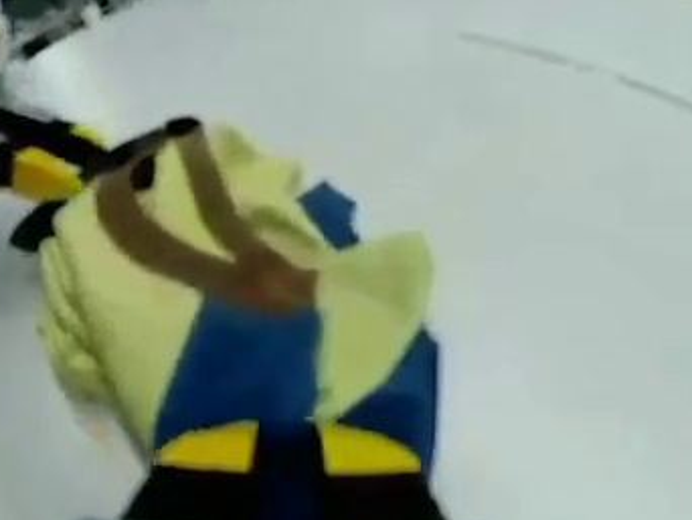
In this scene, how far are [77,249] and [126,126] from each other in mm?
304

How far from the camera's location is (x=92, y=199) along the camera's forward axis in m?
0.16

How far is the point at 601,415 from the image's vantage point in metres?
0.14

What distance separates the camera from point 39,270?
246 mm

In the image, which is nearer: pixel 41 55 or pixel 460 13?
pixel 460 13

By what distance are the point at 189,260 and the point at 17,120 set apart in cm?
22.2

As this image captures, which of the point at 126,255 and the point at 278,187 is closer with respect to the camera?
the point at 126,255

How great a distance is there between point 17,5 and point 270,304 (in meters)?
5.93

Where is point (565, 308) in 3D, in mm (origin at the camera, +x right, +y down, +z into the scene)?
(98, 23, 171)

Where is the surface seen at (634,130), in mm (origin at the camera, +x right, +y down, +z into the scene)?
(213, -85, 246)

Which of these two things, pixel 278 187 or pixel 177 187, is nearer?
pixel 177 187

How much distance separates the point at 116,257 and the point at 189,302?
35 millimetres

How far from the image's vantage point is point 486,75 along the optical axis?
1.066ft

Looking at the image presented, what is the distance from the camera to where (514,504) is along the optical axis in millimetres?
122

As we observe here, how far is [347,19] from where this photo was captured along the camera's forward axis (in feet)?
1.61

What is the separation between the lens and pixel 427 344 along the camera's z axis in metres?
0.15

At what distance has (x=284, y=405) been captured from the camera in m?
0.12

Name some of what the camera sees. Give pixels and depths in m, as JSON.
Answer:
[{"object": "crumpled garment", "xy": [219, 292], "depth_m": 0.143}]
